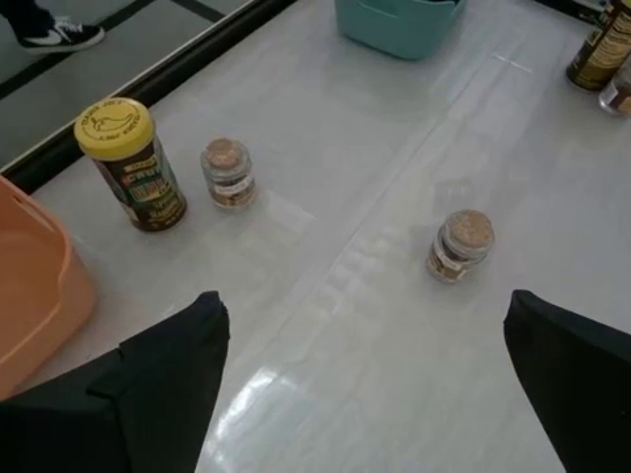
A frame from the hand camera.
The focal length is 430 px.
Horizontally, is the gripper to the left or right of the small grey-topped jar at pixel (463, 245) in the frame?
left
in this photo, which way does the small grey-topped jar at pixel (463, 245) have to slide to end up at the yellow-lidded jar at pixel (133, 164): right or left?
left
Which way, up or down in the image, would the yellow-lidded jar at pixel (133, 164) have to slide to end up at the small grey-topped jar at pixel (463, 245)?
down
Suppose the gripper extends 30 cm forward. Do the fingertips end up short of the point level with the small grey-topped jar at pixel (463, 245)? Yes or no?
No
